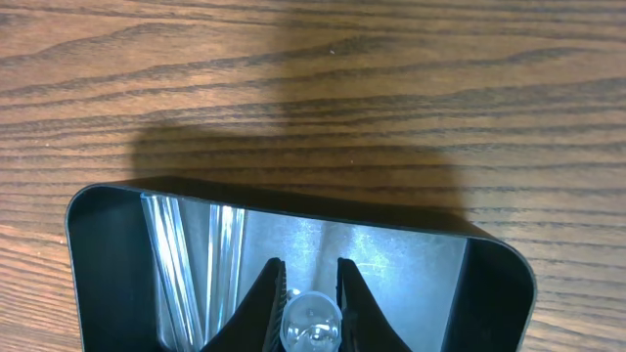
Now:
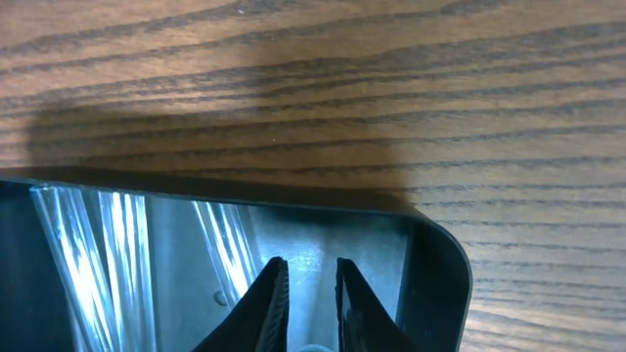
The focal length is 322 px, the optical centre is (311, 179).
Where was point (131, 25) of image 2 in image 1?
[233, 59]
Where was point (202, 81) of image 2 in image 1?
[292, 109]
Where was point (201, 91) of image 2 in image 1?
[290, 117]
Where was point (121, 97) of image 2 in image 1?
[219, 119]
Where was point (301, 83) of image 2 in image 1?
[381, 115]
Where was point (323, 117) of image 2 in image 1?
[397, 145]
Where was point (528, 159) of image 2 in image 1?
[577, 188]
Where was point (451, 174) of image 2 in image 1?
[507, 198]
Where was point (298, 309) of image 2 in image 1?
hidden
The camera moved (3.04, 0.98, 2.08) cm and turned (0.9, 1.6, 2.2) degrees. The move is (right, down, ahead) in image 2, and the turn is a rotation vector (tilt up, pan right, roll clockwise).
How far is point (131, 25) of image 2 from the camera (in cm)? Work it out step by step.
In image 1: (233, 59)
Lens distortion: small
Corrected for the turn = (233, 59) rotated by (-0.9, -1.6, -2.2) degrees = (219, 67)
Disparity in x = 219 - 131 = 88 px
Pixels from centre = 219 - 311 = -92 px
Depth = (focal length * move right - pixels from centre * move ahead) / disparity = (322 * 3.04 - (-92) * 2.08) / 88 = (978.88 - (-191.36)) / 88 = 1170.24 / 88 = 13.3 cm
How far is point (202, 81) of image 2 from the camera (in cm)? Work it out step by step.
In image 1: (292, 109)
Lens distortion: small
Corrected for the turn = (292, 109) rotated by (-0.9, -1.6, -2.2) degrees = (280, 115)
Disparity in x = 280 - 202 = 78 px
Pixels from centre = 280 - 311 = -31 px
Depth = (focal length * move right - pixels from centre * move ahead) / disparity = (322 * 3.04 - (-31) * 2.08) / 78 = (978.88 - (-64.48)) / 78 = 1043.36 / 78 = 13.4 cm
